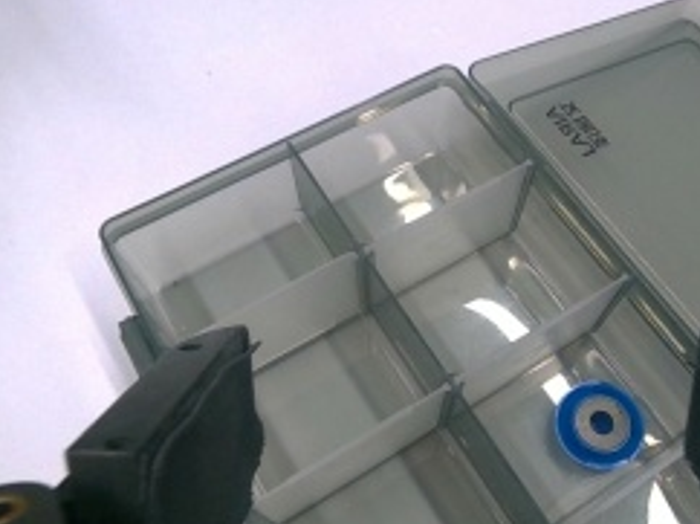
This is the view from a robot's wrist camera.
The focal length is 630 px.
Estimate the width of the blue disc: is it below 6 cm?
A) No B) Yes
B

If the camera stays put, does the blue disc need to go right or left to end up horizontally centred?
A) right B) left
B

